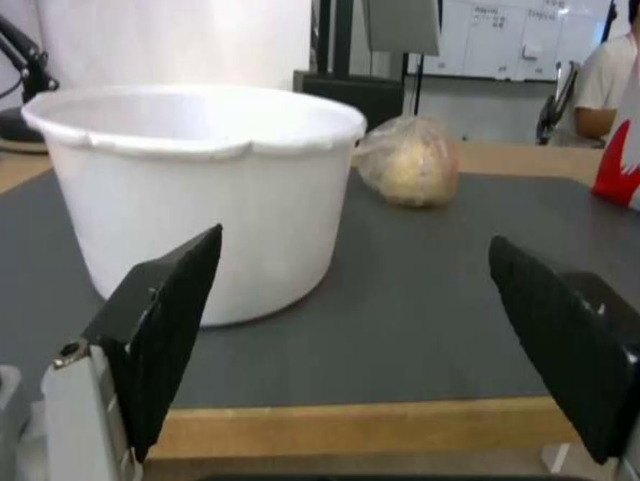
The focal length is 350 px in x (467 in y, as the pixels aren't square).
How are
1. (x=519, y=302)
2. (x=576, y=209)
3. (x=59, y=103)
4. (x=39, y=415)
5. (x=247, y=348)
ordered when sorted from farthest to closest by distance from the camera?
(x=576, y=209) → (x=59, y=103) → (x=247, y=348) → (x=519, y=302) → (x=39, y=415)

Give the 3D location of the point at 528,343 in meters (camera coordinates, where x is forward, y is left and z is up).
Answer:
(0.103, -0.063, -0.023)

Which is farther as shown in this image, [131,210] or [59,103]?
[59,103]

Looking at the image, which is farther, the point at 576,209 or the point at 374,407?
the point at 576,209

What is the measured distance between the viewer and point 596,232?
15.29 inches

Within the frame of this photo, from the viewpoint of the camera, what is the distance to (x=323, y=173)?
217mm

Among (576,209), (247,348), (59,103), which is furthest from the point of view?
(576,209)

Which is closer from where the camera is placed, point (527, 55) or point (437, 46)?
point (437, 46)

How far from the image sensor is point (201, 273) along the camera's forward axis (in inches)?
4.47

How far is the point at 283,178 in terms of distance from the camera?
0.197 meters

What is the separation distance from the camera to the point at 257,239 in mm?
208

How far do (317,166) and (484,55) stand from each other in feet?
9.837

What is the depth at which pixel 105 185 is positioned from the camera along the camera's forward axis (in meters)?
0.187

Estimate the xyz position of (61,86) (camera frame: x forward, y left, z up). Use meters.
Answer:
(0.767, 0.563, 0.252)

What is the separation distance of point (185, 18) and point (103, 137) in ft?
2.183

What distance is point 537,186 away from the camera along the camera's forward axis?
20.71 inches

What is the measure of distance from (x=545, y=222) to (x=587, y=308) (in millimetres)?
389

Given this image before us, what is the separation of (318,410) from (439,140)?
306 millimetres

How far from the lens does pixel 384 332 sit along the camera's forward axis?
0.763ft

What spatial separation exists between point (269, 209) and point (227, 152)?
1.52 inches

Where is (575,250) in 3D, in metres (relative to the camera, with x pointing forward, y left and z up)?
(0.346, -0.261, -0.008)

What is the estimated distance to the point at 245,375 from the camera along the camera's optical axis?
0.648 ft

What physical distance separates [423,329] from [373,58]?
275.0cm
